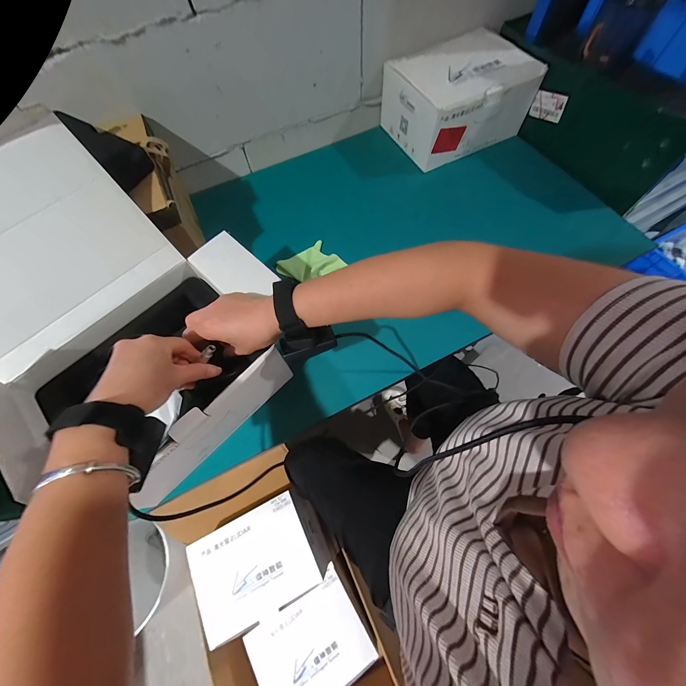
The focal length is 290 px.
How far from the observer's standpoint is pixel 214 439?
1.362ft

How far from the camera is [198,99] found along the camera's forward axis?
1.776 ft

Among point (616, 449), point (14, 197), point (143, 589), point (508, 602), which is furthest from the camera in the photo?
point (143, 589)

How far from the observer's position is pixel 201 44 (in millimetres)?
488

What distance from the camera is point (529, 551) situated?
185 mm

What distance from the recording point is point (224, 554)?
2.210 feet

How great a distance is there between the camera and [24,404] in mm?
356

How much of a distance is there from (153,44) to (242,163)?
0.23 m

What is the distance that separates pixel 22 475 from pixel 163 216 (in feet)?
1.14

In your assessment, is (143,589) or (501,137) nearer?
(501,137)

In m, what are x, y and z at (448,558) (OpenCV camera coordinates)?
(0.084, 0.171, 0.230)

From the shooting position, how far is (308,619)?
723 mm

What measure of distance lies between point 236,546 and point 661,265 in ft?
5.52

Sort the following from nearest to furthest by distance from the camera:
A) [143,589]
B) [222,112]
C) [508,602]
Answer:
[508,602], [222,112], [143,589]

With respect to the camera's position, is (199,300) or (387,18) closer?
(199,300)

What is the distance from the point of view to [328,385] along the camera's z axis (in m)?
0.48

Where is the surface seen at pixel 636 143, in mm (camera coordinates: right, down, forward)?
(505, -343, 499)

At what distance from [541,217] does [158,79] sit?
2.546ft

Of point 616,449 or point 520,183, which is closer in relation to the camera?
point 616,449

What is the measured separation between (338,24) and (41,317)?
70.9 cm

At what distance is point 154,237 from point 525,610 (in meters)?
0.54

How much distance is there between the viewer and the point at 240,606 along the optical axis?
0.64 meters

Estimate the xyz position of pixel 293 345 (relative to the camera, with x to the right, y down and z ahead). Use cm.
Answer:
(-6.0, 0.3, 34.8)
